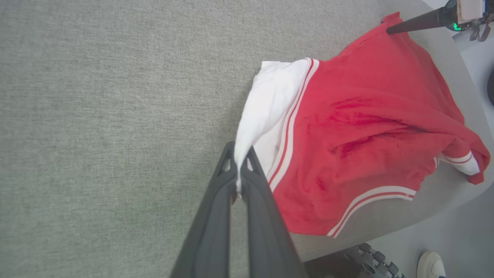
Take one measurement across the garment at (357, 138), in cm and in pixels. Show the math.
Physical size ≈ 18.5 cm
Edges: (320, 60), (386, 198)
Apparent size = √((386 - 320)² + (198 - 60)²) = 153 px
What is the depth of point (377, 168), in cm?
19.9
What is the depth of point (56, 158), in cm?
12.6
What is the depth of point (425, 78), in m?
0.291
